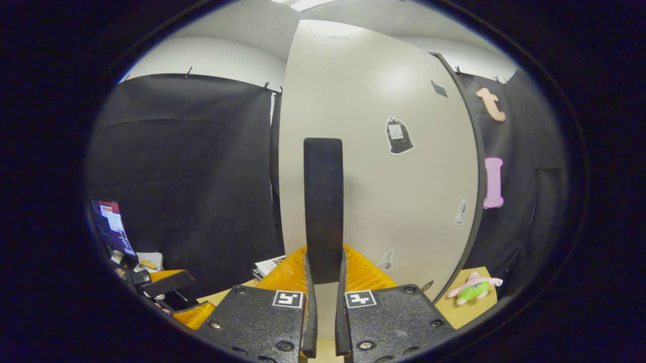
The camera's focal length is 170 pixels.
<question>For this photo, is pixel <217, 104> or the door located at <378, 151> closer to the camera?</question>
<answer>door located at <378, 151></answer>
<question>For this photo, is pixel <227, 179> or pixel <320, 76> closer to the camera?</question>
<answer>pixel <320, 76></answer>
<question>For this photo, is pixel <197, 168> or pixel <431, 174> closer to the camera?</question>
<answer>pixel <431, 174></answer>
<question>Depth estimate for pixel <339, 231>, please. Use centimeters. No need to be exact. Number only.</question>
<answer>12</answer>
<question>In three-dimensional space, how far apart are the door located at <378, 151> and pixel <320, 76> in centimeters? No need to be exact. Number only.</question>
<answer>12</answer>
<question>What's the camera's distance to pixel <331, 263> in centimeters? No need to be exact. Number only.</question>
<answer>12</answer>
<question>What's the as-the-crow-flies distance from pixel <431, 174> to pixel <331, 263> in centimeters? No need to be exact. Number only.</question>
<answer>12</answer>
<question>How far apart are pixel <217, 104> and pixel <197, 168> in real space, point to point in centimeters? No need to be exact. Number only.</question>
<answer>24</answer>
